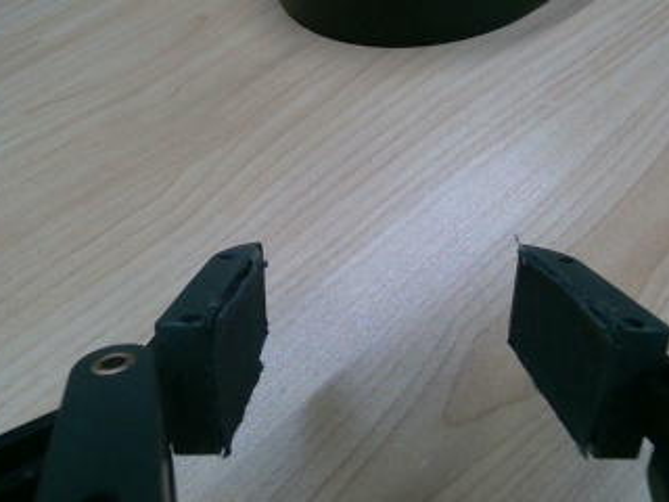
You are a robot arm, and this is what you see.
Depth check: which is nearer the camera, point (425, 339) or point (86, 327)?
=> point (425, 339)
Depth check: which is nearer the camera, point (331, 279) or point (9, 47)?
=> point (331, 279)
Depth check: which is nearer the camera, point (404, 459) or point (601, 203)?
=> point (404, 459)
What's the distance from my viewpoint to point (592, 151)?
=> 6.0 inches
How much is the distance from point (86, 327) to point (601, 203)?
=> 6.7 inches
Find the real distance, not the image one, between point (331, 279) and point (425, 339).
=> 1.4 inches
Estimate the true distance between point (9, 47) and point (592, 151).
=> 11.7 inches
